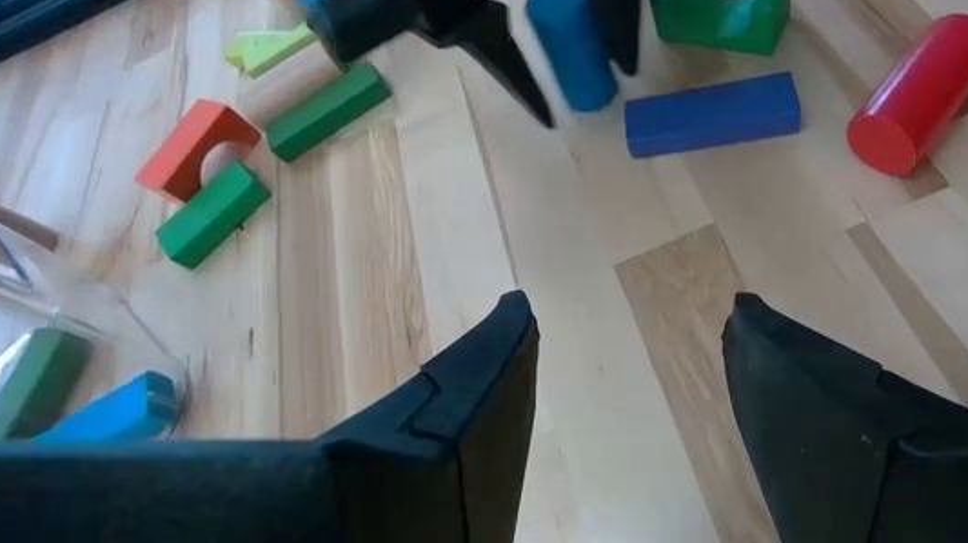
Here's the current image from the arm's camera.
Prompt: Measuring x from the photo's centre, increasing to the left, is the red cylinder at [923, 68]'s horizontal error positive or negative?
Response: negative

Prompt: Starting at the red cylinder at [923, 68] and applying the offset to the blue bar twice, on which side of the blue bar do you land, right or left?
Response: left

